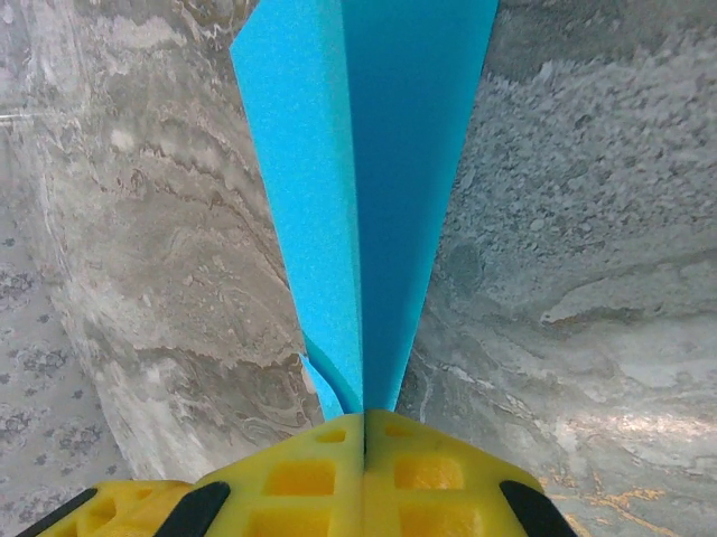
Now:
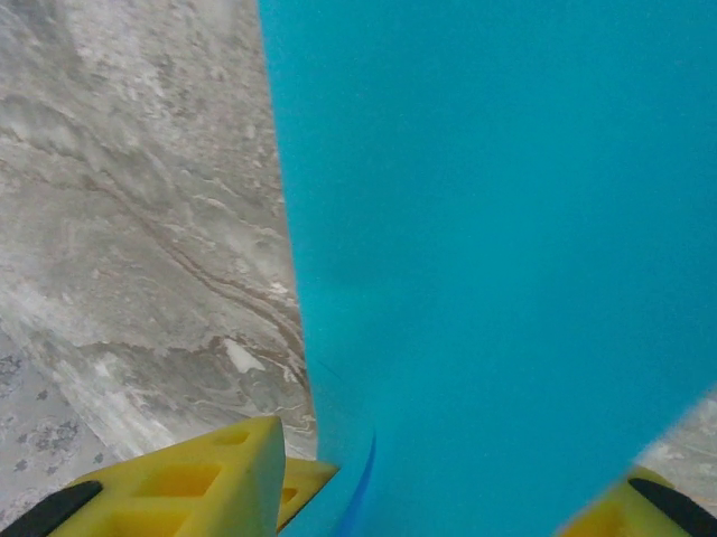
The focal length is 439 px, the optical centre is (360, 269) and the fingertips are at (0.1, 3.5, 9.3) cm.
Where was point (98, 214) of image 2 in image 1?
[213, 226]
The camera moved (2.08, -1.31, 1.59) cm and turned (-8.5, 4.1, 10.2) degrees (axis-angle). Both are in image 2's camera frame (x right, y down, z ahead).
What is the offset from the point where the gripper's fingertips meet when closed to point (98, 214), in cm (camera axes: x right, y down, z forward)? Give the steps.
In image 1: (213, 226)
Lens distortion: small
With the camera's turn undone = (213, 226) rotated by (8.5, -4.1, -10.2) degrees = (162, 188)
Shift in x = 162 - 98 = 64 px
Pixels from centre = 162 - 360 = -198 px
Depth = (focal length * move right - pixels from centre * move ahead) / shift = (439 * 2.08 - (-198) * 1.59) / 64 = (913.12 - (-314.82)) / 64 = 1227.94 / 64 = 19.2 cm
Right of the camera = (x - centre x) * depth / focal length = (98 - 360) * 19.2 / 439 = -11.5 cm
Down from the camera = (y - centre y) * depth / focal length = (214 - 269) * 19.2 / 439 = -2.4 cm
Offset = (right, down, depth) - fingertips = (-11.5, -2.4, 19.2) - (0.1, 3.5, 9.3) = (-11.6, -5.9, 9.9) cm
Between the fingers? no
